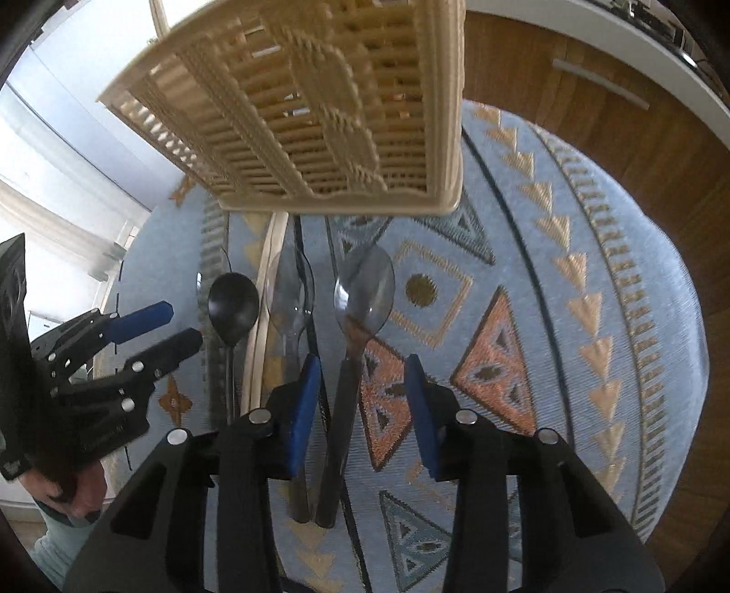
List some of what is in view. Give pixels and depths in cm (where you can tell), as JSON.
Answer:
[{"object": "clear spoon", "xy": [363, 291]}, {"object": "black spoon", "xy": [233, 310], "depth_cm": 16.0}]

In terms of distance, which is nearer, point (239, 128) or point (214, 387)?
point (239, 128)

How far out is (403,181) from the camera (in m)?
0.139

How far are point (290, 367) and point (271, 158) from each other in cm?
11.7

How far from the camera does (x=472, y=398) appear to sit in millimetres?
132

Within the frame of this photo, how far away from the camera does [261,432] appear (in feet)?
0.232

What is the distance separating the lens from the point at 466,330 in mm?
141

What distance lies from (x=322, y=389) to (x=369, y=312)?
51 mm

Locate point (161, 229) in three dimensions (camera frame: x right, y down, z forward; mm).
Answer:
(-204, -68, 224)

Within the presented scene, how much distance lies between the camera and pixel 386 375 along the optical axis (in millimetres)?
145

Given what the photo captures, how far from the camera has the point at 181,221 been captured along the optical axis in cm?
21.8

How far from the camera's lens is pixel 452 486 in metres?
0.120

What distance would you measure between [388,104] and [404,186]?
58mm

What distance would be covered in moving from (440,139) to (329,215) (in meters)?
0.094

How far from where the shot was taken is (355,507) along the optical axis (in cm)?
12.7

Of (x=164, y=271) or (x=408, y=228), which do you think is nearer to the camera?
(x=408, y=228)

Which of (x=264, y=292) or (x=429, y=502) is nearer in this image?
(x=429, y=502)

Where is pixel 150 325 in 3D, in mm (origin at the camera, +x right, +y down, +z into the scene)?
(-159, 21, 165)
